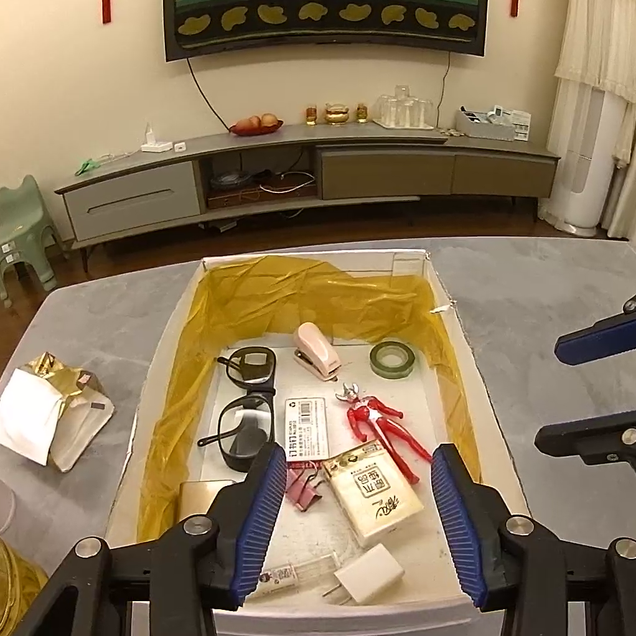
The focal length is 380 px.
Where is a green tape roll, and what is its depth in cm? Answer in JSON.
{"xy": [392, 360], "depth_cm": 41.7}
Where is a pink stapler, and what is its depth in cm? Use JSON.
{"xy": [315, 351], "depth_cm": 37.9}
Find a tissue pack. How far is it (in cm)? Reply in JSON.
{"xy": [376, 488], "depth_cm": 28.0}
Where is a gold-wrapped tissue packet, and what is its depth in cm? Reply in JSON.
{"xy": [52, 410], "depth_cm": 27.6}
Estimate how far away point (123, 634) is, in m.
0.054
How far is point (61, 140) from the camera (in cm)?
118.3
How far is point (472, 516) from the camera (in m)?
0.086
